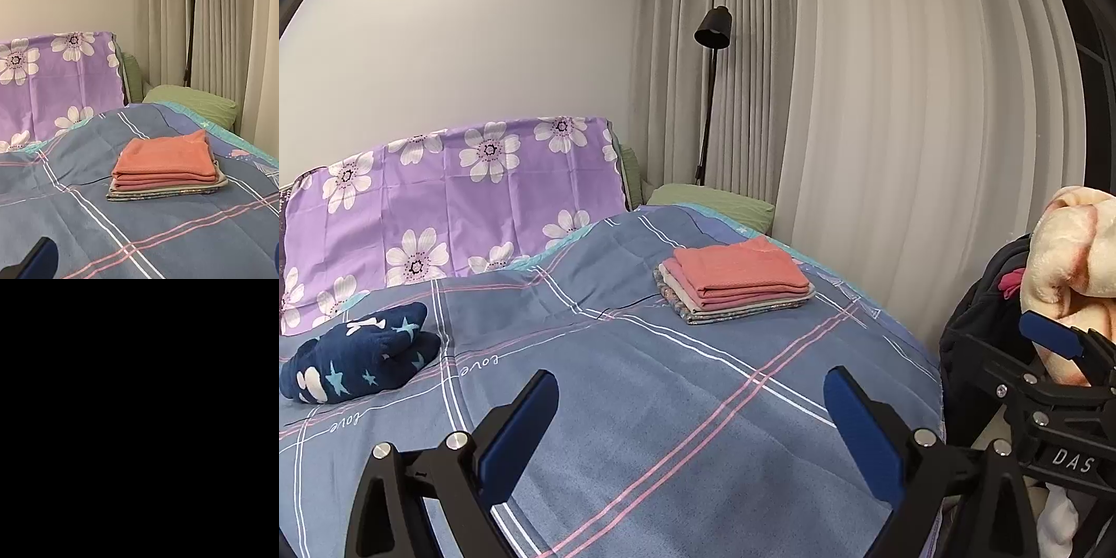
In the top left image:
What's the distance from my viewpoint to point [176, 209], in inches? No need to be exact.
19 inches or so.
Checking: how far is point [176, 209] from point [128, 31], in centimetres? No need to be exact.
155 centimetres
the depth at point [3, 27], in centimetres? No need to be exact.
It's roughly 128 centimetres from the lens.
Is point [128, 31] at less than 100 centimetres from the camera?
No.
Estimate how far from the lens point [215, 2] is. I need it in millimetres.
Depth: 1177 millimetres.
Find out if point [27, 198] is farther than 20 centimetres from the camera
Yes.
